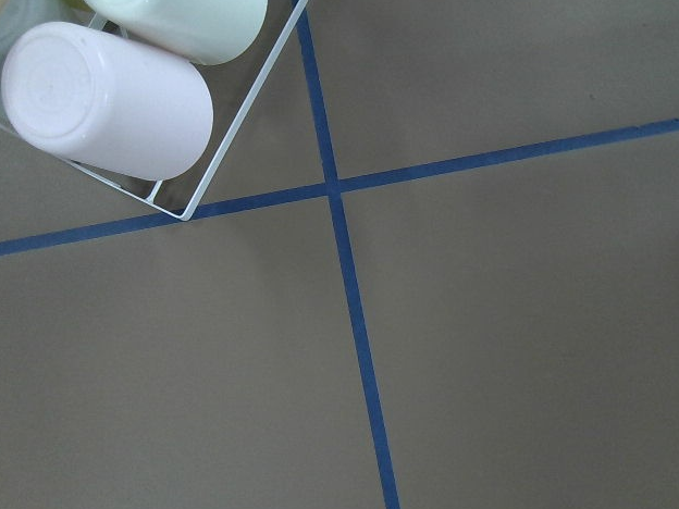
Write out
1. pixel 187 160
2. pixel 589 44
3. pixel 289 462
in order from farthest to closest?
pixel 589 44, pixel 289 462, pixel 187 160

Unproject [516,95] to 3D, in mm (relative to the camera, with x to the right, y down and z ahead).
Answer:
(134, -121, 383)

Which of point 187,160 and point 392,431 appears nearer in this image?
point 187,160

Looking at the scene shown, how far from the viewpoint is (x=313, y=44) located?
38.7 centimetres

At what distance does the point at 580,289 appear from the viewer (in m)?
0.372

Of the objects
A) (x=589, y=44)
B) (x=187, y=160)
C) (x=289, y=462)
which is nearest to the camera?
(x=187, y=160)

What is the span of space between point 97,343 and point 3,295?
0.079 m

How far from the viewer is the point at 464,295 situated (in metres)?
0.372

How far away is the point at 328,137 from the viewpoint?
381 millimetres

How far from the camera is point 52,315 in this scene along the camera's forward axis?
0.371m

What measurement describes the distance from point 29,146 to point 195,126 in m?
0.185

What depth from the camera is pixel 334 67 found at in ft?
1.264

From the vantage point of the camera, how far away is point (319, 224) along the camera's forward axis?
37.6 centimetres

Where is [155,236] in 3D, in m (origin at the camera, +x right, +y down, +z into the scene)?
(-0.137, -0.013, 0.375)

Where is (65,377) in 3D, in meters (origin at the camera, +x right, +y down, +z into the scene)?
(-0.199, 0.090, 0.368)

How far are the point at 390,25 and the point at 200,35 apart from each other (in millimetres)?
173

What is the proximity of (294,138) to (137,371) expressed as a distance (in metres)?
0.206

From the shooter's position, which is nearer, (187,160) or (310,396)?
(187,160)

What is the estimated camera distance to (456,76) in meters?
0.385

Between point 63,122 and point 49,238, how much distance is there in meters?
0.187

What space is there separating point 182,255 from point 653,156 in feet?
1.182

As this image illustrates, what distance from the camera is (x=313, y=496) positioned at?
0.361m

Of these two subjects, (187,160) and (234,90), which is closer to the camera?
(187,160)
